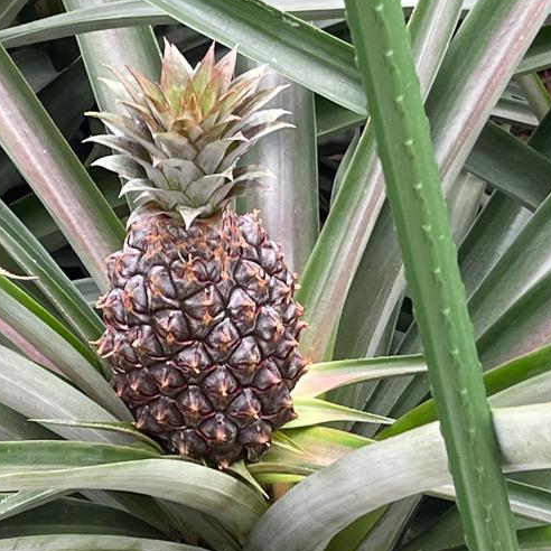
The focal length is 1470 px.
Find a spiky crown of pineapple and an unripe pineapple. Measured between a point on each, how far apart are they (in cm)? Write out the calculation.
Spiky crown of pineapple: at (186, 133), depth: about 72.8 cm
Unripe pineapple: at (198, 265), depth: about 74.6 cm
Difference across the image: about 6.5 cm
Depth difference = 74.6 - 72.8 = 1.8 cm
Straight-line distance = sqrt(difference across the image^2 + depth difference^2) = sqrt(6.5^2 + 1.8^2) = 6.7 cm
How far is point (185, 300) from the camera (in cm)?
74.6
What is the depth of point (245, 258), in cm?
75.6
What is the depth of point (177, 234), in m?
0.754
